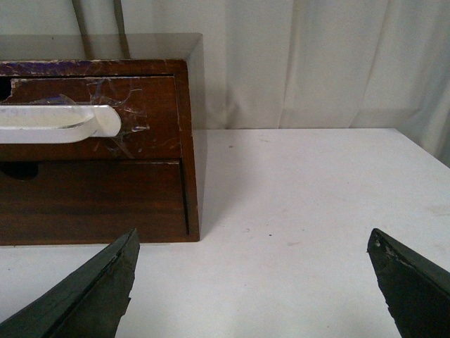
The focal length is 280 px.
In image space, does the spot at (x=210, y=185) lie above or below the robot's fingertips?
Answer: Above.
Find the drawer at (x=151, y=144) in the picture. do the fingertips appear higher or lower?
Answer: Lower.
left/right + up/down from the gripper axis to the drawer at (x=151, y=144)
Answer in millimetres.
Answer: Left by 80 mm, down by 43 mm.
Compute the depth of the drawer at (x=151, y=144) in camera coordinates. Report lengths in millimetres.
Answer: Approximately 272 mm.
